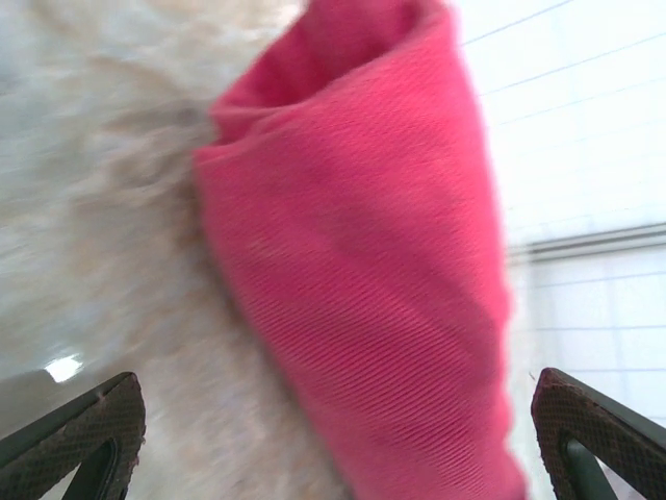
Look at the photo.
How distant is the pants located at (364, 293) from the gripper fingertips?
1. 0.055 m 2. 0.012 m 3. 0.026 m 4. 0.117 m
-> 3
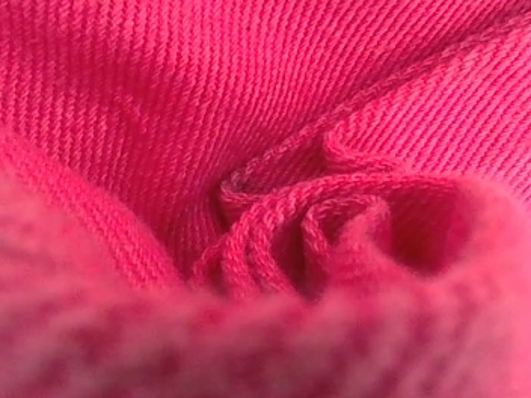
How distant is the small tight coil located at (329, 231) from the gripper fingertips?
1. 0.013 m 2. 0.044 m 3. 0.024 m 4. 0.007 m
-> 3
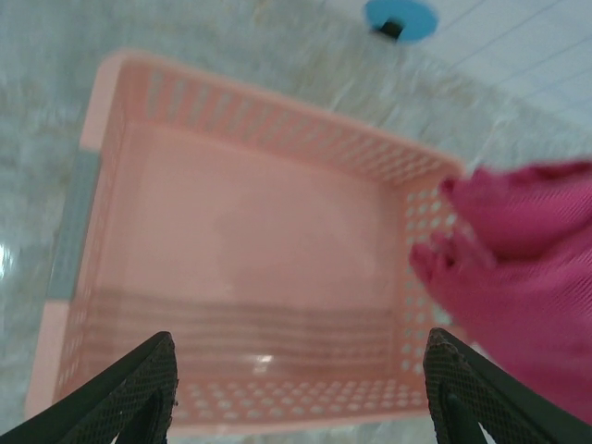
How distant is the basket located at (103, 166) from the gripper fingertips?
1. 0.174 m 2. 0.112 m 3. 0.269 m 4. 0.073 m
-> 1
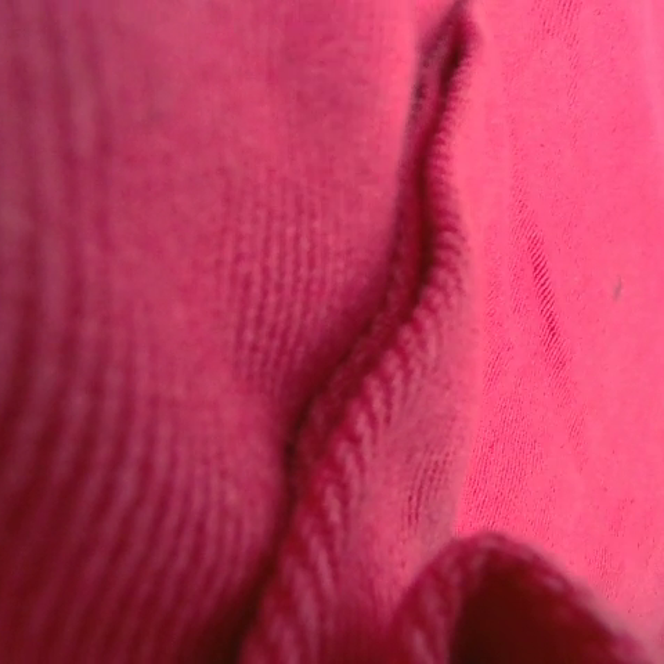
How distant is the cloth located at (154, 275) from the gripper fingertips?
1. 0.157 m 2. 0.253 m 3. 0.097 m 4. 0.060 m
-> 4
